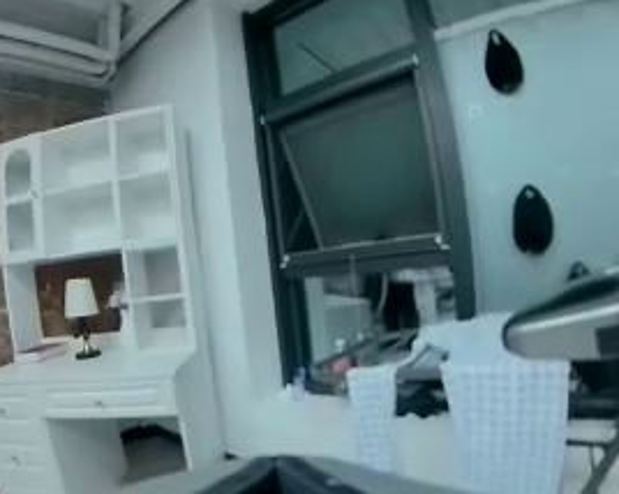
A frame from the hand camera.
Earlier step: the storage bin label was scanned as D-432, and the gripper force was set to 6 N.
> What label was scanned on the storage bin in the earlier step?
The storage bin label was scanned as D-432.
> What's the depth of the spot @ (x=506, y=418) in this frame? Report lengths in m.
0.56
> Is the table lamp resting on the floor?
No, it is not.
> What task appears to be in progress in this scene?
The task appears to involve handling or tidying the checked cloths near the window.
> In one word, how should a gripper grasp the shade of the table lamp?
Gently
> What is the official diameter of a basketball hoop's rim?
The rim of a basketball hoop has an inside diameter of 18 inches, or about 46 centimetres.
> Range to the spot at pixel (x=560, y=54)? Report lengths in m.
1.16
